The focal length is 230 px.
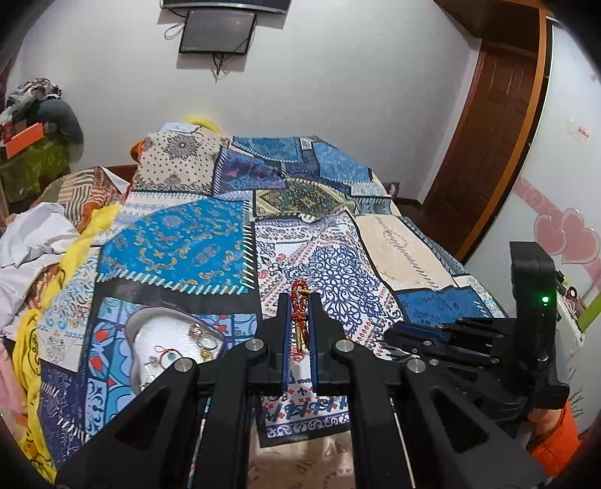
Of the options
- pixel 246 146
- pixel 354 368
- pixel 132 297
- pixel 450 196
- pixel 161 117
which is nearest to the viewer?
pixel 354 368

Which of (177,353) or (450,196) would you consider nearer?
(177,353)

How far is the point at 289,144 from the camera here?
2.703 ft

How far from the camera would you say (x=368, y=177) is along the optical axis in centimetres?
77.8

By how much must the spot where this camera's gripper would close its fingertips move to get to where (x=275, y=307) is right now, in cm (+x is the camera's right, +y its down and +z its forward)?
(-2.9, 3.8, 12.2)

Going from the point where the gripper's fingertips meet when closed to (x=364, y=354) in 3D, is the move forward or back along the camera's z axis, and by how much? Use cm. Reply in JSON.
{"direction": "back", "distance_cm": 5.8}

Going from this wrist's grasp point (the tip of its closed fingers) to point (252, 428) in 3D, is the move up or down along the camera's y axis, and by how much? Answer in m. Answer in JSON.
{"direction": "down", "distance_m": 0.097}

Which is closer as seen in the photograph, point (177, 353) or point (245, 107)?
point (177, 353)

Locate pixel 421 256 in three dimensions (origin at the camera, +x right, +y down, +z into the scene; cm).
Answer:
(21.8, 2.5, 37.9)

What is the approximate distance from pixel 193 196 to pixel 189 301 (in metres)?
0.340

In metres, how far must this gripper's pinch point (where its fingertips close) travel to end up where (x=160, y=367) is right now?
0.143

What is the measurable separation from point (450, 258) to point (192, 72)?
149.4 centimetres

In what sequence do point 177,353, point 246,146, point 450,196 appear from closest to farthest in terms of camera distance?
point 177,353, point 246,146, point 450,196

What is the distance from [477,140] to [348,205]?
6.061 feet

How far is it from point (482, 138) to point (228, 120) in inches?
78.33

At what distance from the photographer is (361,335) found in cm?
20.9

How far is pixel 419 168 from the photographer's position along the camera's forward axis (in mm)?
1950

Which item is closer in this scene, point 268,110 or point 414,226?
point 414,226

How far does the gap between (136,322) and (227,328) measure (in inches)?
3.86

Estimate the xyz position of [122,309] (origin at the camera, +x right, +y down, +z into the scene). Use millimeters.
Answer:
(-197, 73, 190)

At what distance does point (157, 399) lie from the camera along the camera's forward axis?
1.85 inches

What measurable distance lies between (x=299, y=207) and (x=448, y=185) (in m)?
1.944

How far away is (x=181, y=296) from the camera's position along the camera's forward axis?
0.782 ft

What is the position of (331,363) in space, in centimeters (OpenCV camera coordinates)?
(1.1, 4.2, 7.2)

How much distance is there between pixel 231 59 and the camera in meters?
0.983

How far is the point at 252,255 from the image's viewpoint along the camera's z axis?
0.311m

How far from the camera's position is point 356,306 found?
231mm
